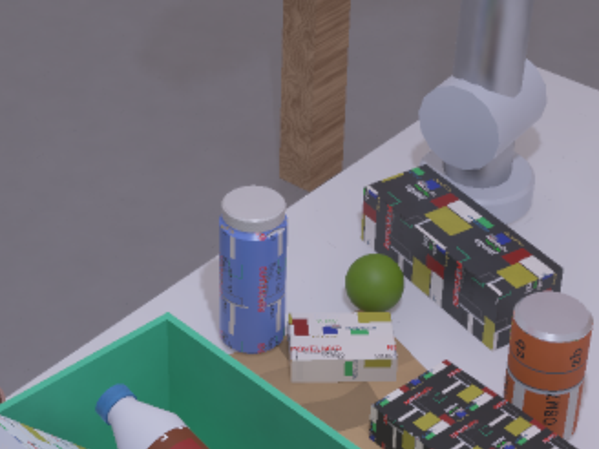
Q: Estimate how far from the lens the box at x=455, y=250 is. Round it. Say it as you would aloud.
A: Five feet.
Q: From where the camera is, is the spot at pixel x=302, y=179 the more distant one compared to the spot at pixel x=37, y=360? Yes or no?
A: Yes.
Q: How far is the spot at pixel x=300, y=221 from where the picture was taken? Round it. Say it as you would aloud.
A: Five feet.
